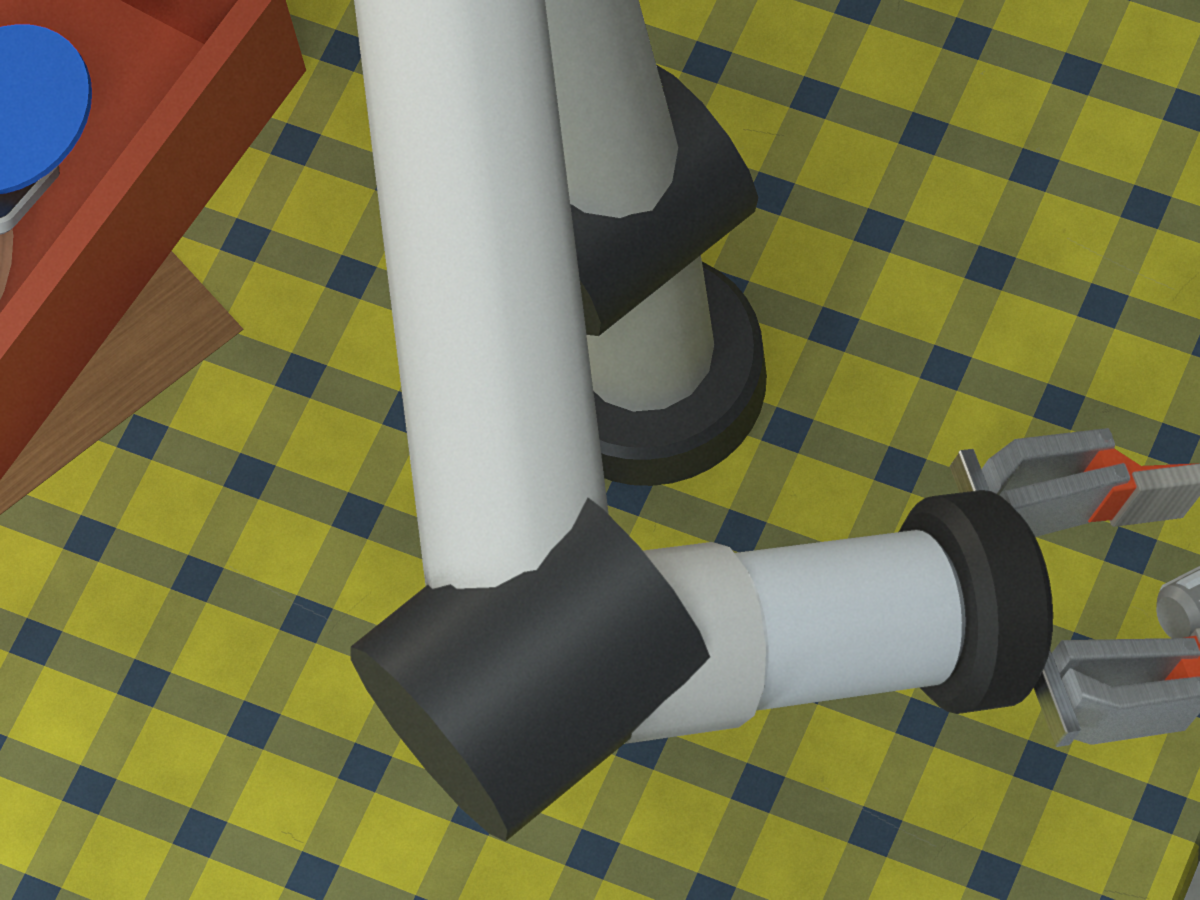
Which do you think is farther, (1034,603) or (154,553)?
(154,553)

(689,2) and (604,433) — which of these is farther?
(689,2)

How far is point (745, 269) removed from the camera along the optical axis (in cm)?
204.5

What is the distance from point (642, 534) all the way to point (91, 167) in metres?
0.327

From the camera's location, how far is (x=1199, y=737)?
192.4 centimetres

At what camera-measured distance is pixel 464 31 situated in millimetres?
1423

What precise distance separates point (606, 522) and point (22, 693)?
2.055 feet

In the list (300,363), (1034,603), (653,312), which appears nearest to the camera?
(1034,603)

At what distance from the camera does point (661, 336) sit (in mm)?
1920

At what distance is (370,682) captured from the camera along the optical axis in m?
1.449

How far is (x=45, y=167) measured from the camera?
6.632ft

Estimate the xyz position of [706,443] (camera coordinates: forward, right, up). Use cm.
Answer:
(197.4, 4.7, 0.3)

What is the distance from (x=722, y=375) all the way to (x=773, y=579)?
0.530 meters

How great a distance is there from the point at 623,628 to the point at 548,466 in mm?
57

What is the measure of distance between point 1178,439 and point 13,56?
0.561 m

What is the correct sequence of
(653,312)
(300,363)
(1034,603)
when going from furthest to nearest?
(300,363) → (653,312) → (1034,603)

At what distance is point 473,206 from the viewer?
4.662ft

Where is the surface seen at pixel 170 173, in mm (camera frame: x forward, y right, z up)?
(2036, -196, 126)

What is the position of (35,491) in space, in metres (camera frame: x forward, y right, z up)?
(2.029, -0.257, -0.019)

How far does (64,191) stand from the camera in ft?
6.864

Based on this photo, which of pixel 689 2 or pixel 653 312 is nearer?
pixel 653 312

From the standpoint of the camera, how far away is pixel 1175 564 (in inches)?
77.20

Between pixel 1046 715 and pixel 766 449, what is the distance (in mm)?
520
